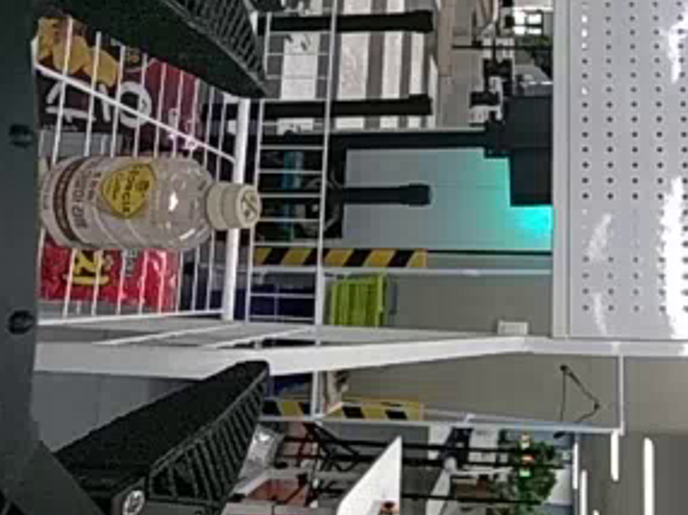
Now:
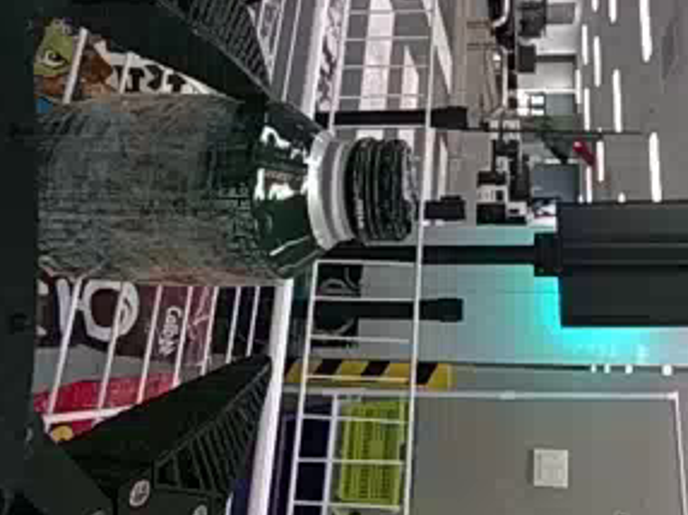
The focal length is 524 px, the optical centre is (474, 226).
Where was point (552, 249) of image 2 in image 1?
[499, 133]
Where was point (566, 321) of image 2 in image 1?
[515, 200]
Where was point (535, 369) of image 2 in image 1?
[500, 254]
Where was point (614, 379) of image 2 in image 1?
hidden
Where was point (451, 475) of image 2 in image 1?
hidden
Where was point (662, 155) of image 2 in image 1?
hidden
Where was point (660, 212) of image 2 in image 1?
hidden
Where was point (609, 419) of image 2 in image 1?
hidden
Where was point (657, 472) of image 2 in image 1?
hidden
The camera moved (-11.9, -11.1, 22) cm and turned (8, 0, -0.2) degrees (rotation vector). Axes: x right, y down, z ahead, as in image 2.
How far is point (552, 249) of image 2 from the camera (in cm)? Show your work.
Match in image 1: (499, 133)
Lens distortion: small
Corrected for the turn = (499, 133) rotated by (-8, 0, 0.2) degrees = (499, 207)
Disparity in x = 499 - 552 = -53 px
Pixels from centre = 499 - 474 = 25 px
Depth = (focal length * move right - pixels from centre * move ahead) / disparity = (524 * (-11.9) - 25 * 22) / (-53) = (-6235.6 - 550) / (-53) = -6785.6 / (-53) = 128.0 cm
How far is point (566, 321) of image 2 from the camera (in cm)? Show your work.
Match in image 1: (515, 200)
Lens distortion: small
Corrected for the turn = (515, 200) rotated by (-8, 0, 0.2) degrees = (515, 273)
Disparity in x = 515 - 566 = -51 px
Pixels from centre = 515 - 474 = 41 px
Depth = (focal length * move right - pixels from centre * move ahead) / disparity = (524 * (-11.9) - 41 * 22) / (-51) = (-6235.6 - 902) / (-51) = -7137.6 / (-51) = 140.0 cm
